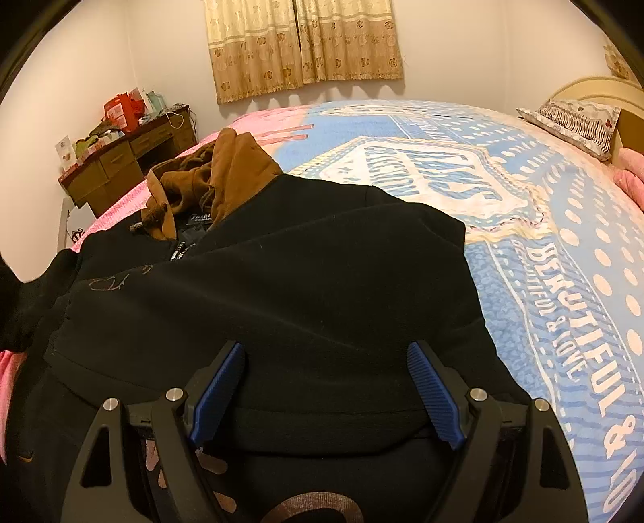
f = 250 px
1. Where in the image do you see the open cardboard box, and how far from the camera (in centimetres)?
Open cardboard box not visible
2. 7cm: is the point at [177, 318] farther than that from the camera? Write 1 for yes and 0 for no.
1
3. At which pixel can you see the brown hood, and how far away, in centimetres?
[225, 169], 22.9cm
